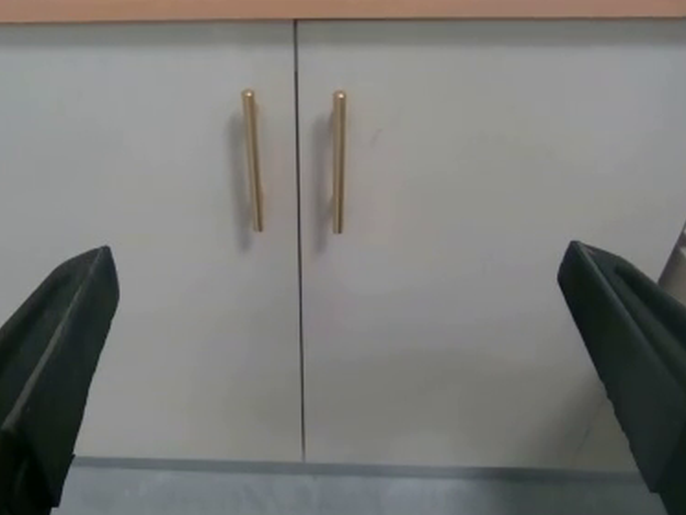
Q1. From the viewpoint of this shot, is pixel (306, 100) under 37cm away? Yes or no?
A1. No

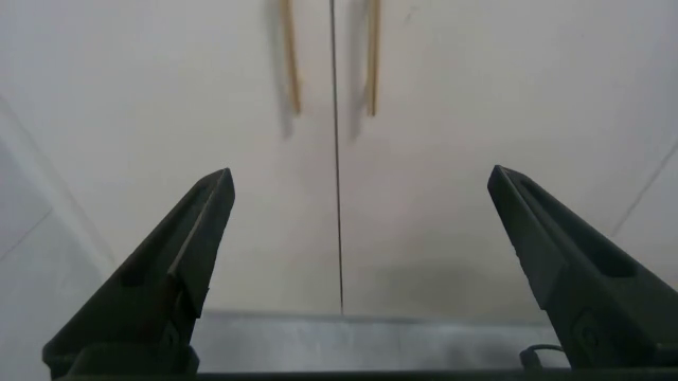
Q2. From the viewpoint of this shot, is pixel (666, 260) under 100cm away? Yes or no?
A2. Yes

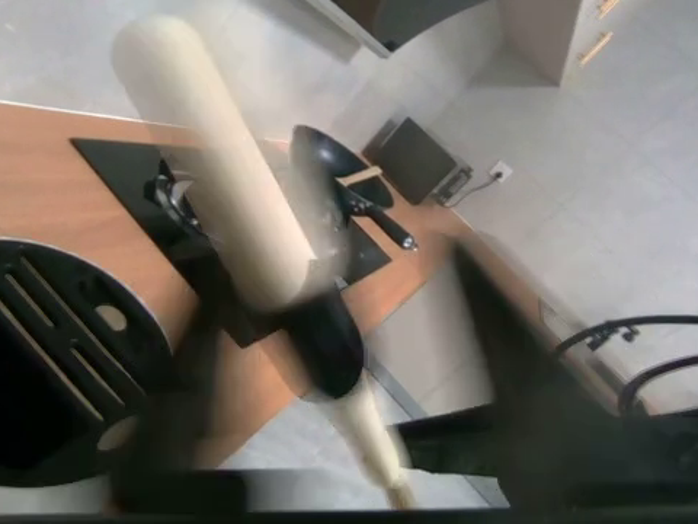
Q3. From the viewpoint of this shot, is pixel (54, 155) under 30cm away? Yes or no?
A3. No

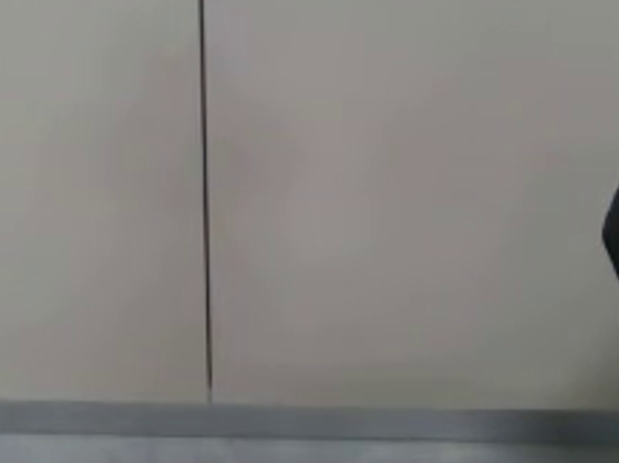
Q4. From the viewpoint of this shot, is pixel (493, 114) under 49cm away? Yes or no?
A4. No

